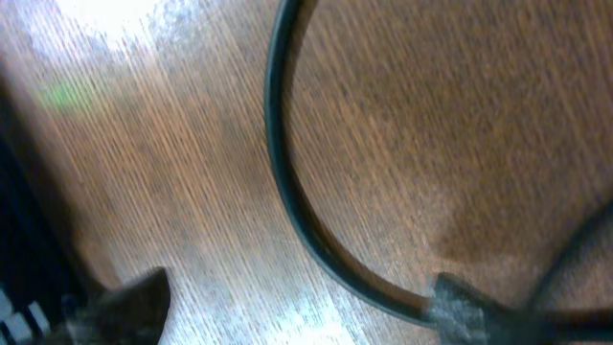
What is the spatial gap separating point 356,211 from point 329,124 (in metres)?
0.032

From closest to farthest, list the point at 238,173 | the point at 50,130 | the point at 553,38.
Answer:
1. the point at 553,38
2. the point at 238,173
3. the point at 50,130

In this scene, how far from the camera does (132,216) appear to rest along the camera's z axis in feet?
0.452

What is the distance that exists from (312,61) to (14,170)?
0.475 ft

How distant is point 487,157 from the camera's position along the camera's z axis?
97 millimetres

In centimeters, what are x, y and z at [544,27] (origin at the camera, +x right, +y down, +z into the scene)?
(6.8, -4.1, 8.7)

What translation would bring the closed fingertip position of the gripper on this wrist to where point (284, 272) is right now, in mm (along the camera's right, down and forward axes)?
(-7, 5, 28)

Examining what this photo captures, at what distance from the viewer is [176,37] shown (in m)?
0.115

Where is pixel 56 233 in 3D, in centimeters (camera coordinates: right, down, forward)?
(-12.0, 3.0, 14.9)

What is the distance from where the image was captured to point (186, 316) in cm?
14.1

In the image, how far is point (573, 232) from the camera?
9.5cm

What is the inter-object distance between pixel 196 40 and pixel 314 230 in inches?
3.25

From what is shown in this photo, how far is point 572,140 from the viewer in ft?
0.297

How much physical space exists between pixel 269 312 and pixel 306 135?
75mm

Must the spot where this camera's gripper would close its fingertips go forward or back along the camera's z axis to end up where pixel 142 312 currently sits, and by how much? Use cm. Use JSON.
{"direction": "back", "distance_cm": 2.2}

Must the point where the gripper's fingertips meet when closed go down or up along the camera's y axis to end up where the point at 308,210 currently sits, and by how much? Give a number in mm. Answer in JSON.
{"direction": "up", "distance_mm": 21}

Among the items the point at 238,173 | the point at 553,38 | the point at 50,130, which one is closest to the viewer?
the point at 553,38

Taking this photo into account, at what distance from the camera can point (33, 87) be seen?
0.453 feet

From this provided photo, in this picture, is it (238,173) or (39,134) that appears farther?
(39,134)

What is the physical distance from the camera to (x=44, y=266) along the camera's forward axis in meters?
0.139

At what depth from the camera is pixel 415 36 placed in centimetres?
9.6

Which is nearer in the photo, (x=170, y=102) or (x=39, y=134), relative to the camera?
(x=170, y=102)

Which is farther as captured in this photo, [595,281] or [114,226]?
[114,226]

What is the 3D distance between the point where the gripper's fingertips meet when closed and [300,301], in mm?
34

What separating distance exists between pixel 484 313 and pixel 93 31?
162 millimetres

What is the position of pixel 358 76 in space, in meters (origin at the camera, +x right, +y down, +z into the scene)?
(0.018, -0.031, 0.102)

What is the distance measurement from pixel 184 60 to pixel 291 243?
0.264 ft
